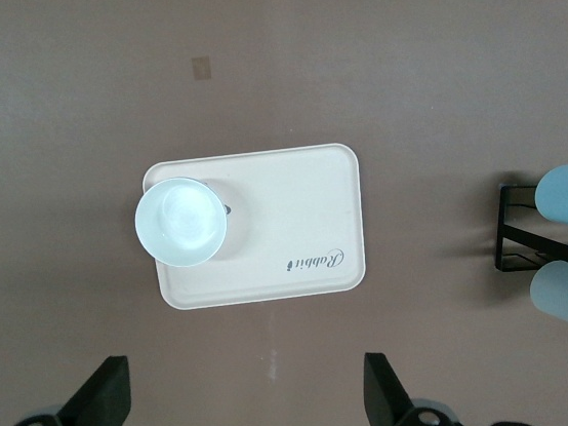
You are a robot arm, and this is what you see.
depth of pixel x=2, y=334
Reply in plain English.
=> In camera coordinates, pixel x=2, y=334 has a depth of 23.0 inches.
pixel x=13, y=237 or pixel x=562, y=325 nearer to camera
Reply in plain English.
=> Of the two, pixel x=13, y=237 and pixel x=562, y=325, the one nearest the camera is pixel x=13, y=237.
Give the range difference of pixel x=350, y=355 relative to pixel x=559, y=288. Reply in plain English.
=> Behind pixel x=559, y=288, at a greater camera distance, sits pixel x=350, y=355, by 5.1 inches.
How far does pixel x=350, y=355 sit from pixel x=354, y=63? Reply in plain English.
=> The real-world distance between pixel x=354, y=63 and pixel x=350, y=355 is approximately 17.3 inches.
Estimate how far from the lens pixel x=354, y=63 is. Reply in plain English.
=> The camera sees pixel x=354, y=63 at a depth of 21.6 inches.
